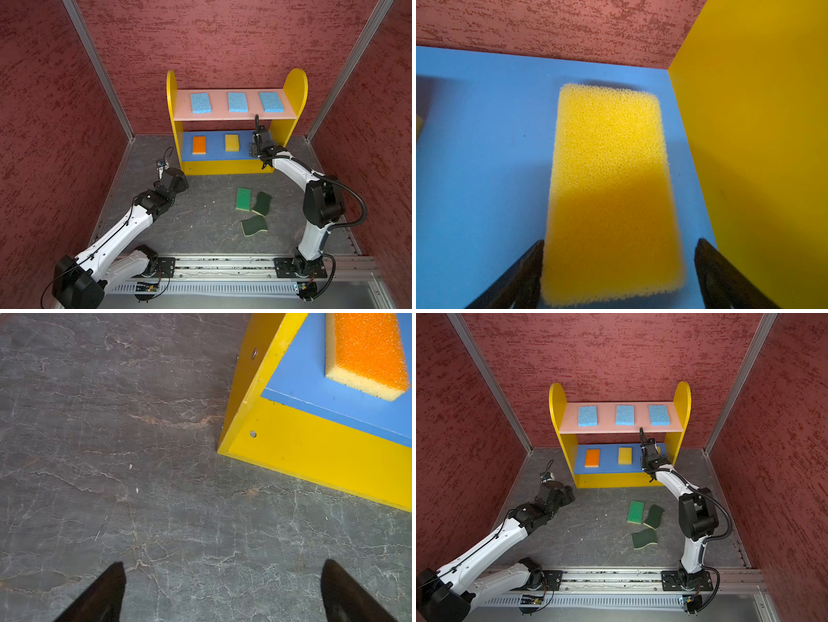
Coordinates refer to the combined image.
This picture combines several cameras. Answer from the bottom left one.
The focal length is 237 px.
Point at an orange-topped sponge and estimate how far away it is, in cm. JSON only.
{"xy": [365, 337], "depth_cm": 22.1}
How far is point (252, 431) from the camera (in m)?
0.33
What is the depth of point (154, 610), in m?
0.24
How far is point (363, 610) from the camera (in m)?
0.07
